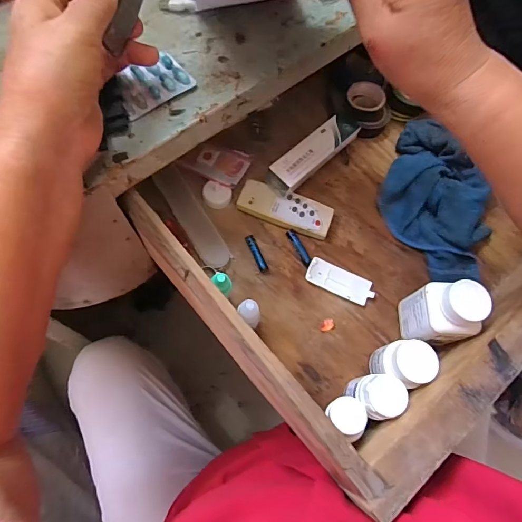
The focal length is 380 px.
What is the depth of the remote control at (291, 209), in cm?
41.8
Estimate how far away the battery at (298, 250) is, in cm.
40.8
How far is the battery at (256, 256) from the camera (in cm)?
40.2
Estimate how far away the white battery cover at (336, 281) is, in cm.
40.2
